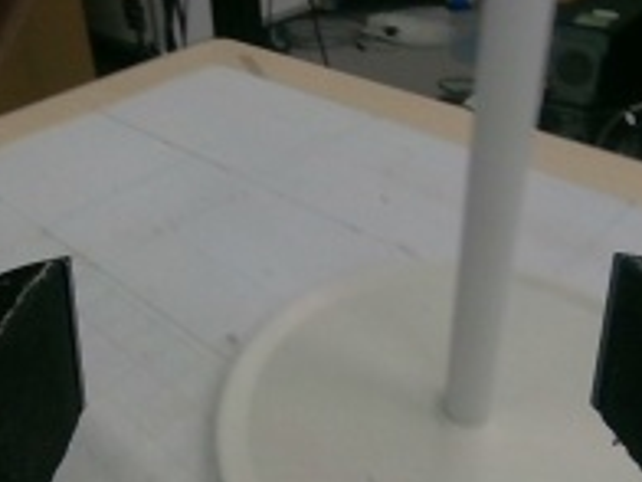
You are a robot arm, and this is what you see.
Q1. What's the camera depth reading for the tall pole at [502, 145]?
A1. 8.8 in

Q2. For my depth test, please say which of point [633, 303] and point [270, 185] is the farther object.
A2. point [270, 185]

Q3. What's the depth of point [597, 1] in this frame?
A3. 68.6 in

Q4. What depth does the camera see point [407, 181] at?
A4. 18.8 in

